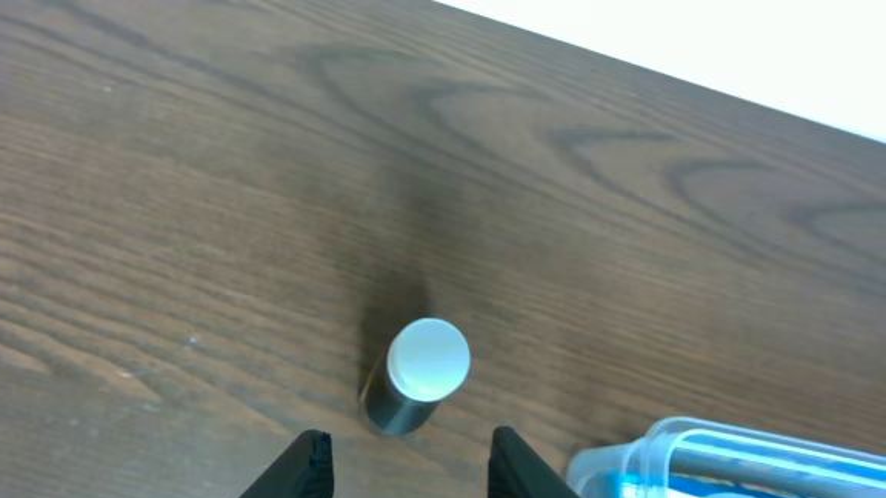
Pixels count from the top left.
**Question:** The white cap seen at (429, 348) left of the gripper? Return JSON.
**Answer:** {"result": false}

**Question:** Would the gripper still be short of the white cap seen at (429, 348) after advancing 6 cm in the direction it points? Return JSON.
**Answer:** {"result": true}

